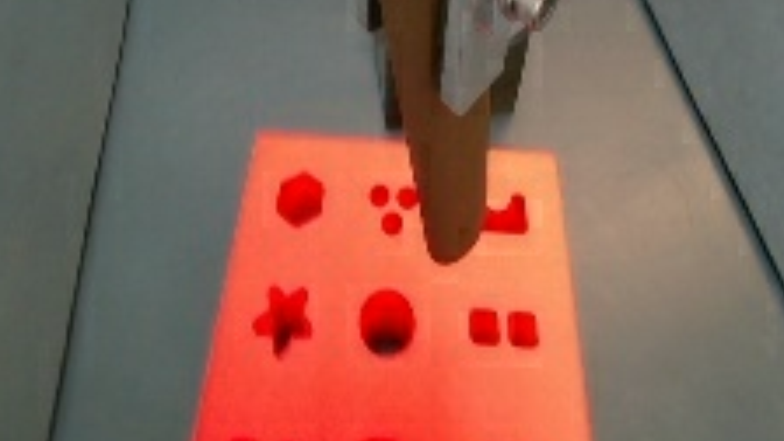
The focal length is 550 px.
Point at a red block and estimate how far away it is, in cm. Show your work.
Pixel: (376, 414)
Endpoints: (211, 363), (579, 363)
Span in the image = 579 - 211 = 368 px
Actual span: about 22.7 cm
Distance = focal length * actual span / span in the image = 550 * 22.7 / 368 = 33.9 cm
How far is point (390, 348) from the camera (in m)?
0.384
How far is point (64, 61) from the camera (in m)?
0.470
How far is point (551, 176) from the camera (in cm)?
40.9
